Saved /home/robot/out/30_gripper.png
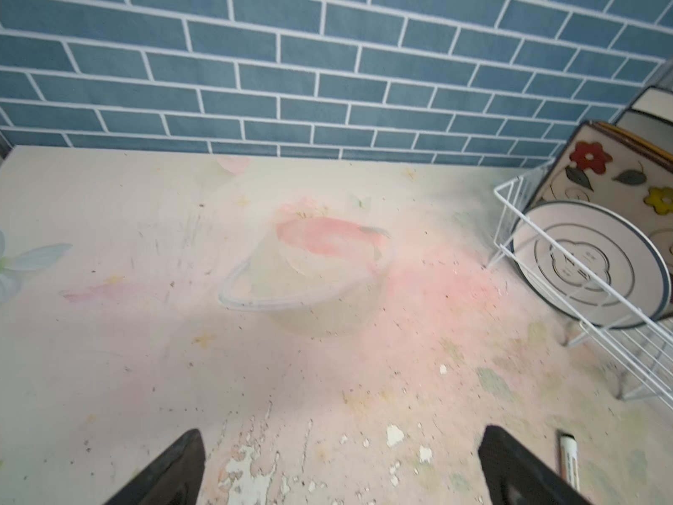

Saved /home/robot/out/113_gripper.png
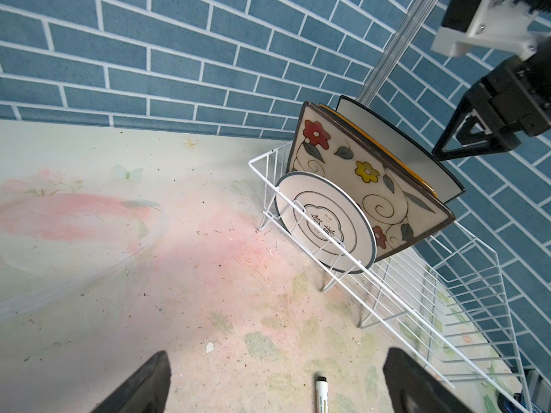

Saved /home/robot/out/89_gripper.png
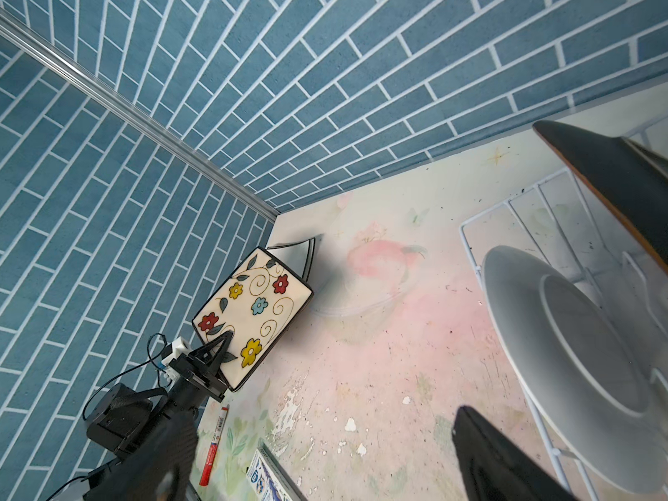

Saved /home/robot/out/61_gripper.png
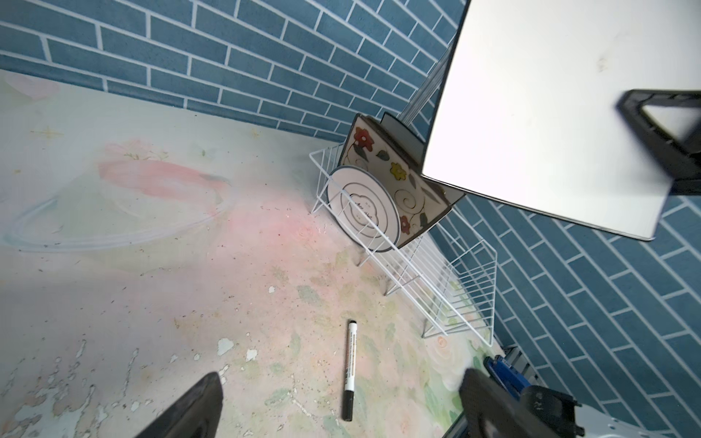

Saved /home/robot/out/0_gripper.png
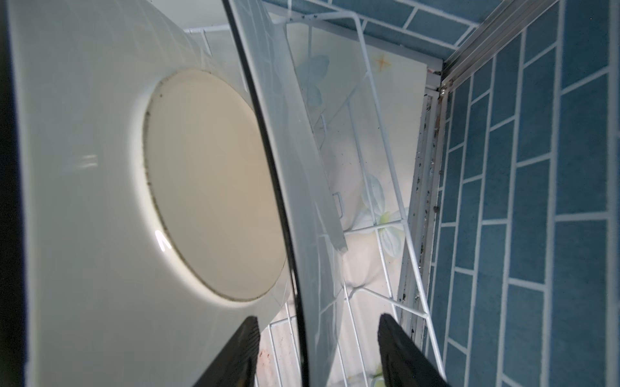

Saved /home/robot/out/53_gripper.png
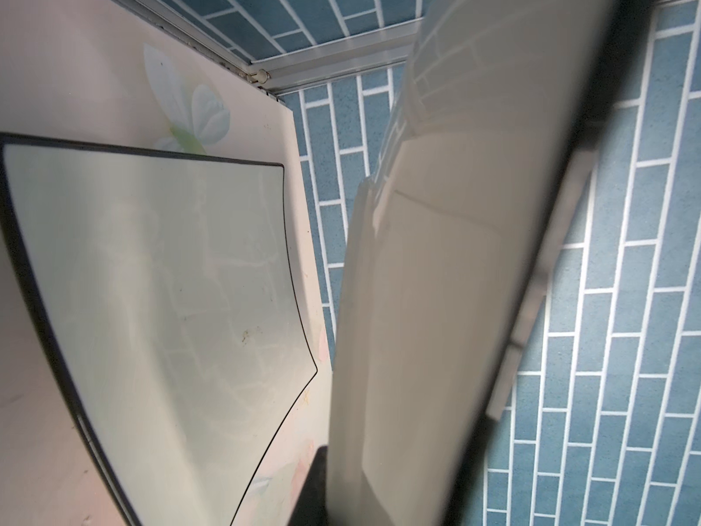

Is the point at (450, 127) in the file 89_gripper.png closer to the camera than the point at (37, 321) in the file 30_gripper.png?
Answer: no
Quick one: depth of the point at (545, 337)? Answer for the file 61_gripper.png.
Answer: 63.0cm
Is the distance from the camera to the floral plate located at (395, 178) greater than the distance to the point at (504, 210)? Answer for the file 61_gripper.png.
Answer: no
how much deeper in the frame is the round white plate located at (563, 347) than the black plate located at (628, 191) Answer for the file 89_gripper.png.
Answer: 4.7cm
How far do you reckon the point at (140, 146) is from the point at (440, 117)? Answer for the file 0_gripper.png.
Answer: 44.3cm
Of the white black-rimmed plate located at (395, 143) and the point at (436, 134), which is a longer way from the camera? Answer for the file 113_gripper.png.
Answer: the point at (436, 134)
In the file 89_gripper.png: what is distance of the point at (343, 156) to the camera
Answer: 65.8cm
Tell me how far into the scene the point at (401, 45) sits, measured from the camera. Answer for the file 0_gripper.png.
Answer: 38.5cm
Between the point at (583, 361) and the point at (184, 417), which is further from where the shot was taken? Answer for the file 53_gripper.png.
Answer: the point at (583, 361)
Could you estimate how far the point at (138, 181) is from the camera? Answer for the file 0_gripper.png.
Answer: 9.6cm
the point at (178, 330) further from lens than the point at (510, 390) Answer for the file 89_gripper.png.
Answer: yes
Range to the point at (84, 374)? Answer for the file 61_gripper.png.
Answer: 24.2cm
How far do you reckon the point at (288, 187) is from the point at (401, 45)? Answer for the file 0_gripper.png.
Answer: 43.5cm
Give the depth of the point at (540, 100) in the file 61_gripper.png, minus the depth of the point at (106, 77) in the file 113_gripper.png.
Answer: -20.2cm
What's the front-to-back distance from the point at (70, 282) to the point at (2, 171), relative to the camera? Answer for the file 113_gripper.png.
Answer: 5.3cm
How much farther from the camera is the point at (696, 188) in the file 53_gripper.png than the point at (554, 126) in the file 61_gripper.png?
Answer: 16.1cm
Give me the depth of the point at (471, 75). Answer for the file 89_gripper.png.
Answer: 44.0cm
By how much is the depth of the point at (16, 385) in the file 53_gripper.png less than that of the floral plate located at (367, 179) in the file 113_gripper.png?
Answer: 20.0cm
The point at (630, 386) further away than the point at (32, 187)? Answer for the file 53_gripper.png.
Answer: yes
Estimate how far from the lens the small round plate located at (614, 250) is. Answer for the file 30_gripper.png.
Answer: 32.0cm
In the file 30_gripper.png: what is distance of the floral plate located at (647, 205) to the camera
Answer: 30.7cm
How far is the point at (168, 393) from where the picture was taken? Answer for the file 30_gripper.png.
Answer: 28.0cm
